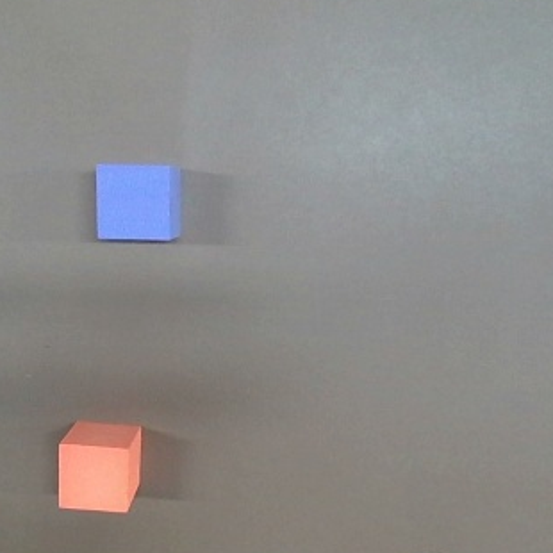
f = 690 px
**Is the blue block @ [138, 195] narrow enough to fit between gripper fingers that open to 0.09 metres?**
yes

**Tell me which way the orange block @ [99, 453] should move sideways to be centred in the frame.**
right

**To be placed on the orange block @ [99, 453], does the blue block @ [138, 195] have to go down or up in the frame?**
down

**Horizontal centring check: should the blue block @ [138, 195] move left or right, with the camera held still?**
right

